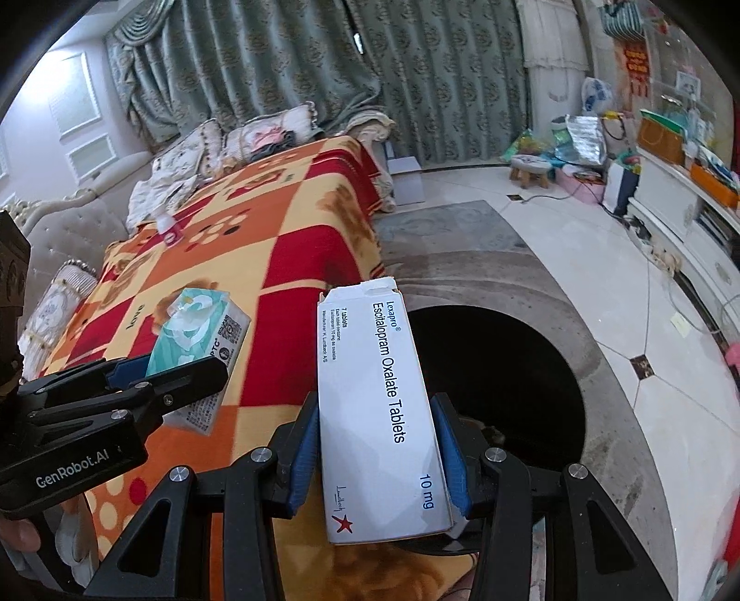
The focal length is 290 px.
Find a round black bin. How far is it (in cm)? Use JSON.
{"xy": [500, 370], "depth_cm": 24.8}
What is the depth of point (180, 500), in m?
0.05
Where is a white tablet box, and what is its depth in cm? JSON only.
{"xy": [382, 412], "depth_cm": 9.9}
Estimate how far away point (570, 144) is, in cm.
115.4
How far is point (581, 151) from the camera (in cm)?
109.5
